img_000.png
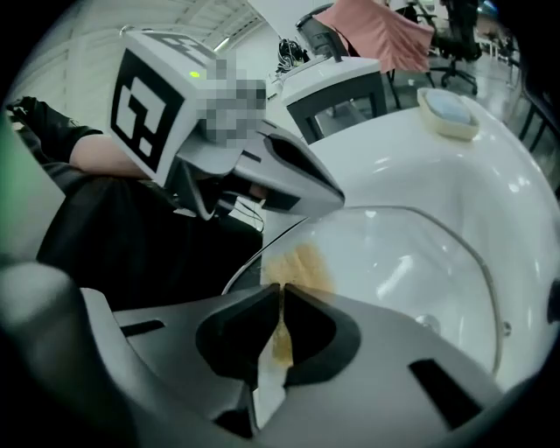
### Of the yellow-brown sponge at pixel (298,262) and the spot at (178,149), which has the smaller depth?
spot at (178,149)

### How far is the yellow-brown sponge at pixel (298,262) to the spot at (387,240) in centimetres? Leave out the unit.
14

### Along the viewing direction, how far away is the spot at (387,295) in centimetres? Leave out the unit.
14

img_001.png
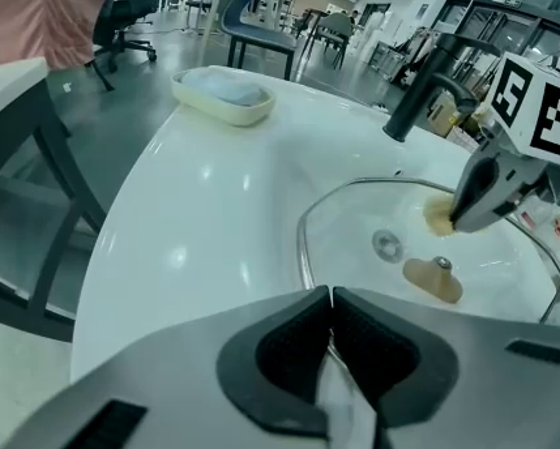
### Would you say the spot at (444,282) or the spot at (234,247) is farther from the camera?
spot at (444,282)

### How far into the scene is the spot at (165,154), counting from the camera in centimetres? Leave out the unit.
14

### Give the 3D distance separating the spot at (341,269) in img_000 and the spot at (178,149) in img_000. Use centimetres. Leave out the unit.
20

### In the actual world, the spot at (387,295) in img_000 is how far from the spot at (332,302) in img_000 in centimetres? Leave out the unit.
16

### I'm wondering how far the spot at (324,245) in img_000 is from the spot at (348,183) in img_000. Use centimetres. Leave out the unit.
8

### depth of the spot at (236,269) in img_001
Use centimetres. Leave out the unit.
12

